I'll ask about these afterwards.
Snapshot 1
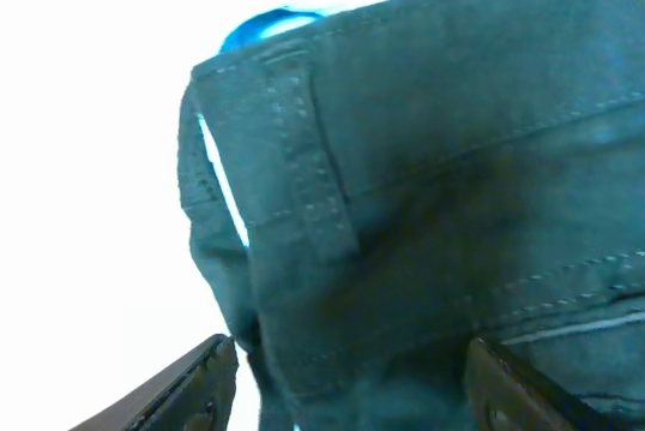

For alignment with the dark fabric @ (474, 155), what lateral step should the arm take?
Just about 3.1 cm to the right.

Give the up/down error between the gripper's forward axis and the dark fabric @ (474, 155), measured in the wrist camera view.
4.3 cm up.

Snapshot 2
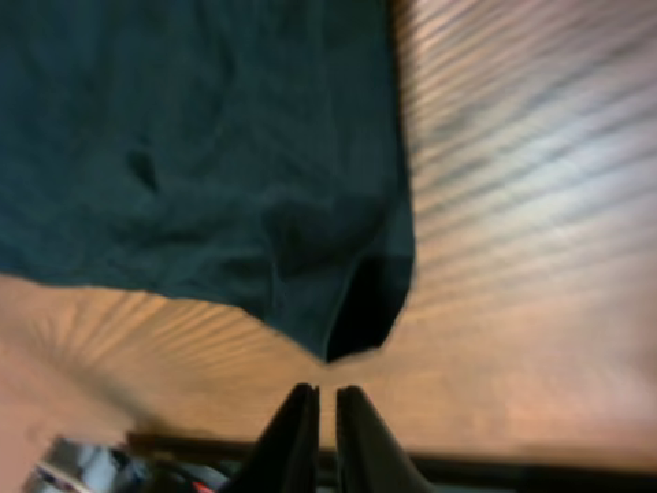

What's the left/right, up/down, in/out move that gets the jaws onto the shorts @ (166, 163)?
Move the gripper 6.0 cm to the left, 3.0 cm up and 9.1 cm forward.

